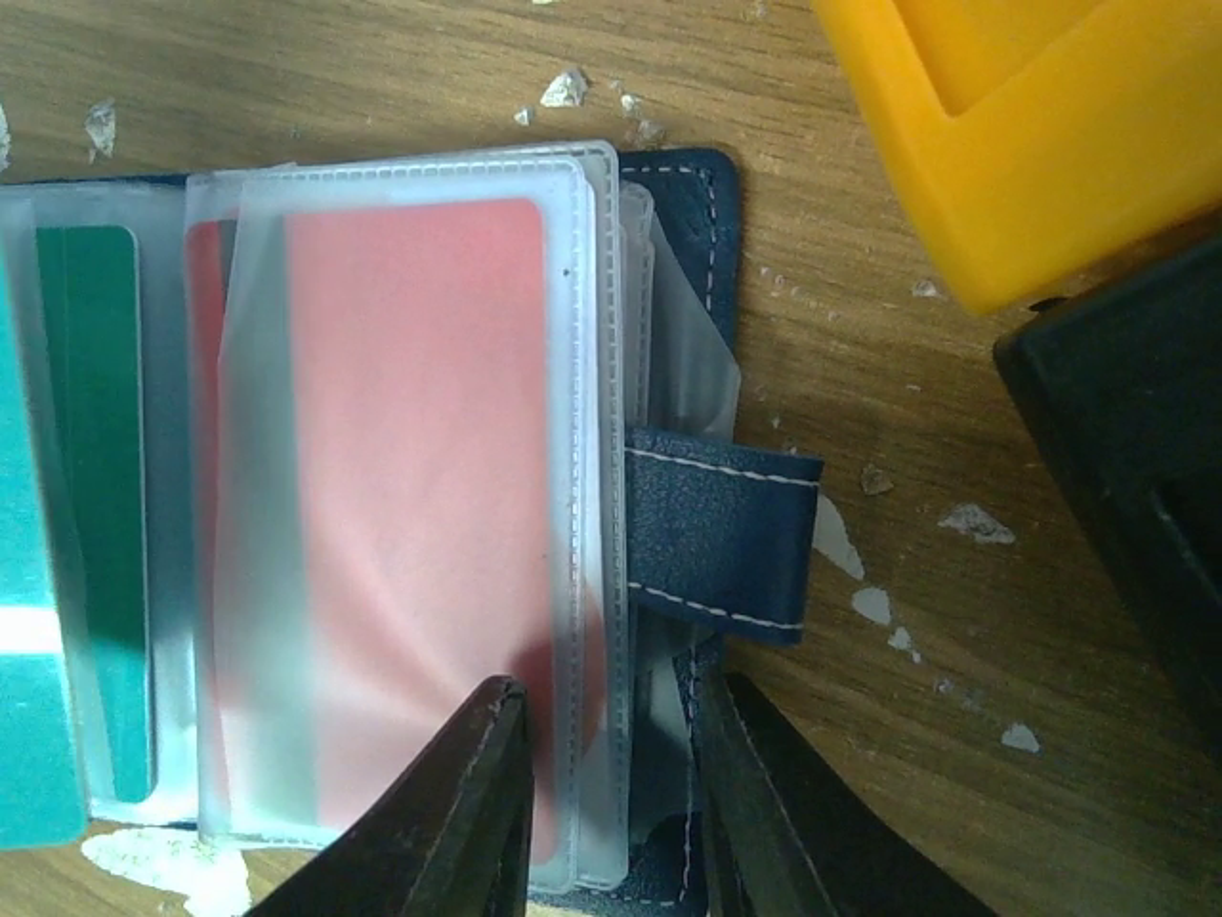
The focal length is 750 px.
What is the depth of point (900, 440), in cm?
9.4
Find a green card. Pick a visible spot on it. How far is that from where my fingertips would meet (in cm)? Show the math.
Where the fingertips would meet: at (617, 718), depth ~ 9.6 cm
Green card: at (86, 262), depth ~ 10.4 cm
Ahead = object depth - fingertip depth = 10.4 - 9.6 = 0.8 cm
Right of the fingertips ~ -7.4 cm
Down from the fingertips ~ -6.1 cm
Distance = sqrt(ahead**2 + right**2 + down**2) = sqrt(0.8**2 + (-7.4)**2 + (-6.1)**2) = 9.6 cm
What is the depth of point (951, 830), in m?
0.093
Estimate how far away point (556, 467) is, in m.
0.089
